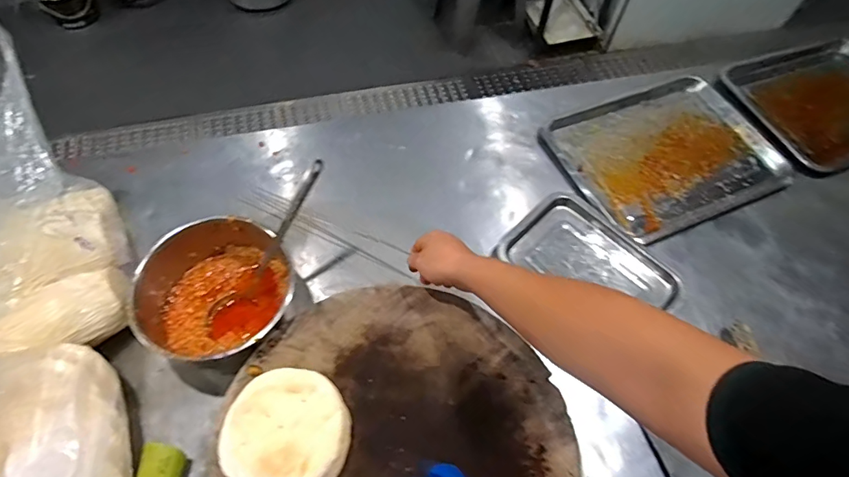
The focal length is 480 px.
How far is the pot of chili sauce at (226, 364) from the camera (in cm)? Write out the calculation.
Edge pixels: (272, 231), (156, 353)
Physical size ≈ 22.6 cm
Apparent size = √((272 − 156)² + (353 − 231)²) = 168 px
Distance from the camera = focal length × physical size / apparent size = 480 × 22.6 / 168 = 64.6 cm
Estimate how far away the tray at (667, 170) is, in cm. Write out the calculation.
Edge pixels: (539, 131), (792, 181)
Physical size ≈ 47.6 cm
Apparent size = √((792 − 539)² + (181 − 131)²) = 258 px
Distance from the camera = focal length × physical size / apparent size = 480 × 47.6 / 258 = 88.6 cm
